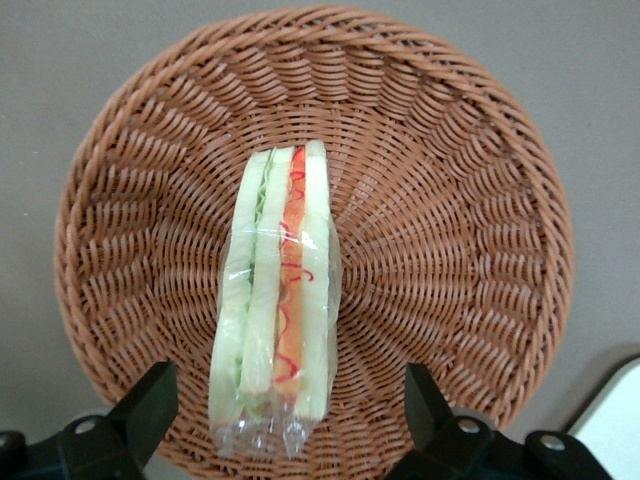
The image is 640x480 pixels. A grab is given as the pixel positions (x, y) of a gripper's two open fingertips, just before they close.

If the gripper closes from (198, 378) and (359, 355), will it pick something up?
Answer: Yes

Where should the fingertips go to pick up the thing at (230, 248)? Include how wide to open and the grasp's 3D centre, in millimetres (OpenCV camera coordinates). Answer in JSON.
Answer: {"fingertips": [[194, 301], [353, 315]], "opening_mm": 73, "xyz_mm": [-22, 29, 178]}

